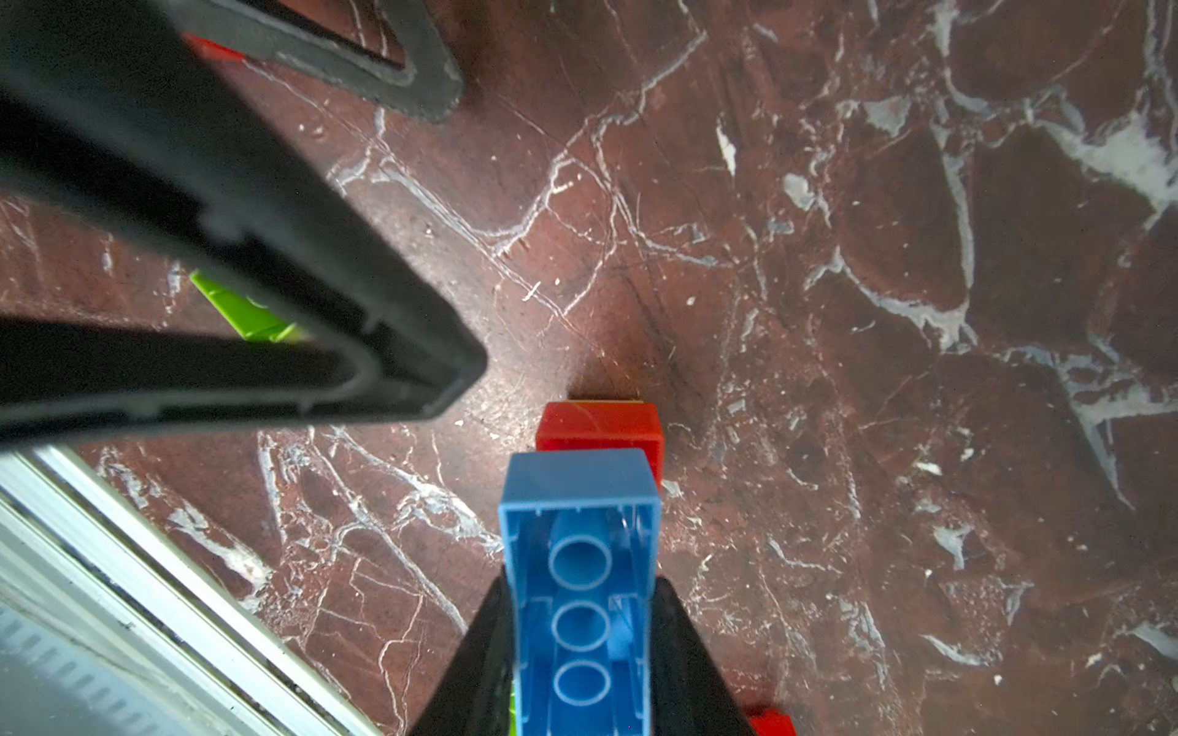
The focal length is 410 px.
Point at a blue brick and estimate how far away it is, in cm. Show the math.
Position in the image: (583, 507)
Edges: (512, 592), (652, 592)
Size in pixels = 652 - 512 = 140 px
Real size ≈ 2.9 cm
Depth = focal length * real size / size in pixels = 410 * 2.9 / 140 = 8.5 cm
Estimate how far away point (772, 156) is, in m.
0.136
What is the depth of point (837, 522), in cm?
17.7
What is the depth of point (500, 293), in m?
0.155
